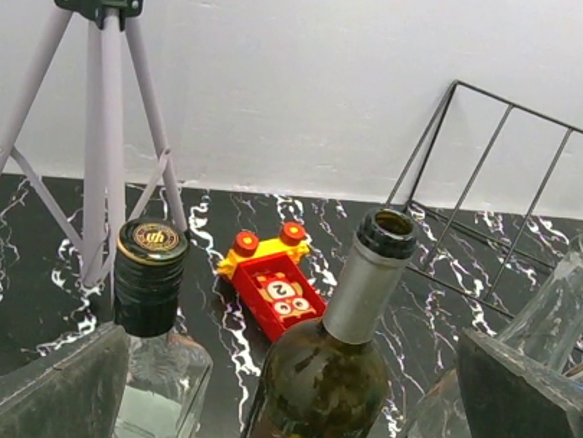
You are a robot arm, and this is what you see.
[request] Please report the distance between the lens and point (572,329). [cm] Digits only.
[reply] 30.7
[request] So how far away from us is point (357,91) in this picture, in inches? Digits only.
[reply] 30.8
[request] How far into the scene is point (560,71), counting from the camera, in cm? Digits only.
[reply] 83.4
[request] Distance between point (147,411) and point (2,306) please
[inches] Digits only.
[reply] 13.8
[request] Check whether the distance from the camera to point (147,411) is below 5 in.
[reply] no
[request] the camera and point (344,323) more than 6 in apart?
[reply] yes
